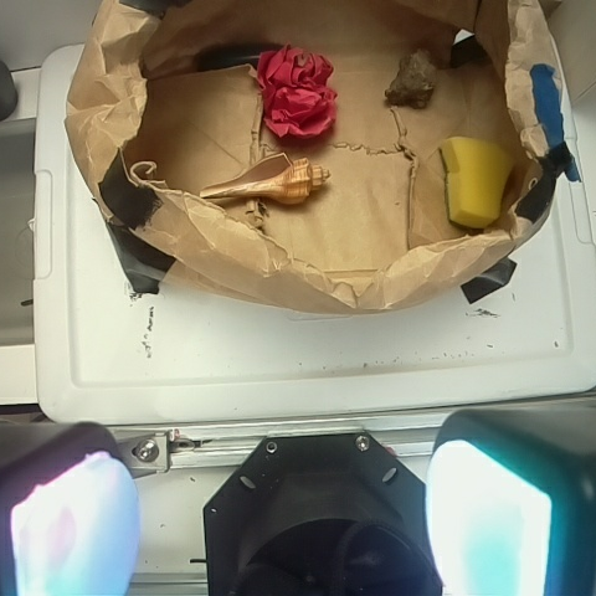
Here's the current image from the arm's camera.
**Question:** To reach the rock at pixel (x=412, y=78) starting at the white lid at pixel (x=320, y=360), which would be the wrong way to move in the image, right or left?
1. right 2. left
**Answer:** 2.

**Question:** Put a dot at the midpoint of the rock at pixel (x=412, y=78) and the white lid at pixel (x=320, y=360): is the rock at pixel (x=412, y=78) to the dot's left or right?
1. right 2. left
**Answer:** 1.

